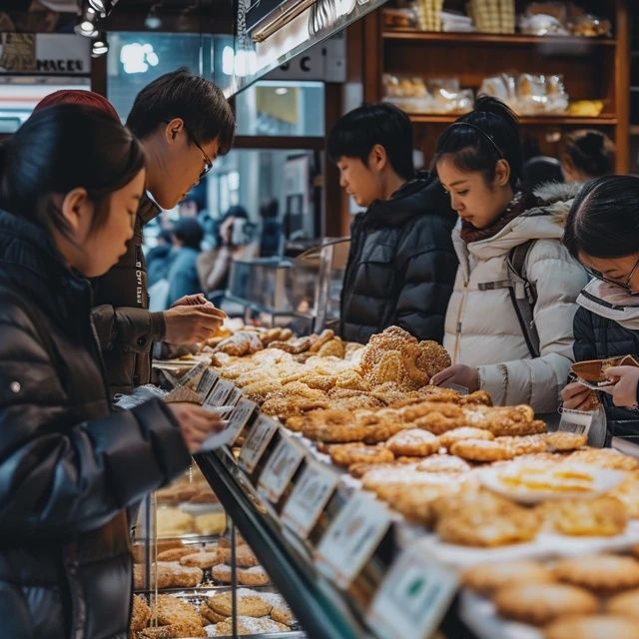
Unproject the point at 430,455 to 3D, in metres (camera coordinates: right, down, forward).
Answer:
(0.22, 0.26, 2.04)

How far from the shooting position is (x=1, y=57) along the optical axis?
581cm

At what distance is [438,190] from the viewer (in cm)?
382

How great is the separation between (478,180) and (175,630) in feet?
5.46

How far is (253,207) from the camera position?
13.9m

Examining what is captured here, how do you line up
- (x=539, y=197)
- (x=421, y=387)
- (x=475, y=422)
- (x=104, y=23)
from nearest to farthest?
(x=475, y=422) → (x=421, y=387) → (x=539, y=197) → (x=104, y=23)

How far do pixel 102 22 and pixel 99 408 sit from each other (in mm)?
3145

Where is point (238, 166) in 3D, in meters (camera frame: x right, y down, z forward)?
(-1.13, -2.12, 14.52)

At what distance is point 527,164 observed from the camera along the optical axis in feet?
19.5

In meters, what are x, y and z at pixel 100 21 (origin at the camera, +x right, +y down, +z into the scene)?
(-0.92, -1.26, 4.43)

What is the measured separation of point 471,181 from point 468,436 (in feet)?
4.61

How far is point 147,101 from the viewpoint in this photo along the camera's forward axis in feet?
10.2

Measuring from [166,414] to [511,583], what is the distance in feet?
2.57

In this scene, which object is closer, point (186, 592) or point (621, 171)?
point (186, 592)

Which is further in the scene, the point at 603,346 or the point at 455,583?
the point at 603,346

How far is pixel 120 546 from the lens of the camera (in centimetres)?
200

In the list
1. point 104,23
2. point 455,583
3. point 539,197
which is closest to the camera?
point 455,583

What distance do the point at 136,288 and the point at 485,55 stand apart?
403 cm

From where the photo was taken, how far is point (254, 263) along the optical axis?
21.4ft

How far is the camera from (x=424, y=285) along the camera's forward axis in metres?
3.66

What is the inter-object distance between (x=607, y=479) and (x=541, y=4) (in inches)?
208

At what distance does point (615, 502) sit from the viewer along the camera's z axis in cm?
153

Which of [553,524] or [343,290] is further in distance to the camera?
[343,290]
